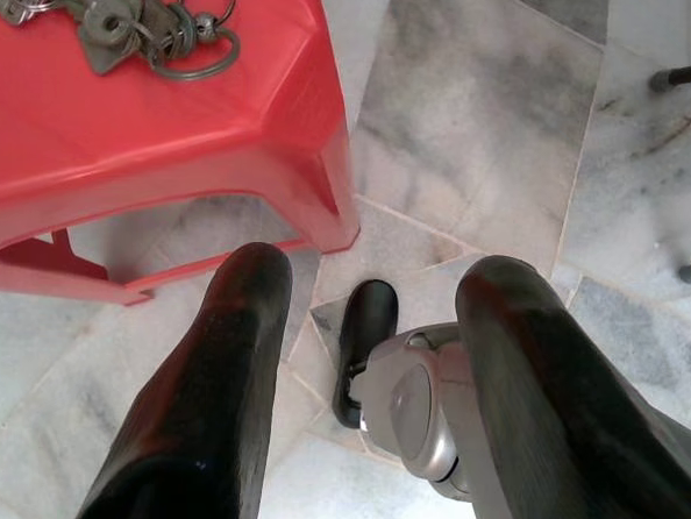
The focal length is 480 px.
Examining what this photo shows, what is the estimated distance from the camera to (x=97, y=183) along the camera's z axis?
0.624ft

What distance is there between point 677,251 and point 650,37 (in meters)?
0.313

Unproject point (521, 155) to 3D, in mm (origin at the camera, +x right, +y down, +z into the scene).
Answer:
(249, -147, 671)

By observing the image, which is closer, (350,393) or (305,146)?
(305,146)

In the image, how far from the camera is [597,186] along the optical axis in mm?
676

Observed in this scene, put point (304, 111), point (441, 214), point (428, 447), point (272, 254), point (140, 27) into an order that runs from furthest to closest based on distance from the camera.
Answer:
point (441, 214), point (428, 447), point (304, 111), point (140, 27), point (272, 254)

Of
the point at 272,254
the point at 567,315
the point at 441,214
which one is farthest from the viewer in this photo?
the point at 441,214

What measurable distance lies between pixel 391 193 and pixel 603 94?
1.118 feet

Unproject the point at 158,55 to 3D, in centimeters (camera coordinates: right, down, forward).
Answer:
(-7.2, -7.8, 18.0)

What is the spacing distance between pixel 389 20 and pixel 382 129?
0.517 feet

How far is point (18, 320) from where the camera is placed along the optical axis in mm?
625

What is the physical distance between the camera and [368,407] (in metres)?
0.401

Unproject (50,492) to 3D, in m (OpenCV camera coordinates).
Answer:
(-0.396, 0.313, 0.625)

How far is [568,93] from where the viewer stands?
0.678 meters

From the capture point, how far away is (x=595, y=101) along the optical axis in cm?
68.0

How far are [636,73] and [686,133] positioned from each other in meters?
0.113

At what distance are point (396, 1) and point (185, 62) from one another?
575 mm

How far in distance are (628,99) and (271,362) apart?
0.771 meters

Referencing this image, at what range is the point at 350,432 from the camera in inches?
25.24

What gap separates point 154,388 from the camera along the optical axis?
0.203 feet

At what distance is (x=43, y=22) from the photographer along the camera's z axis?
18.3 cm

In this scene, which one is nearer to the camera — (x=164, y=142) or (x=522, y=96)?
(x=164, y=142)

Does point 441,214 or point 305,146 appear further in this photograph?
point 441,214
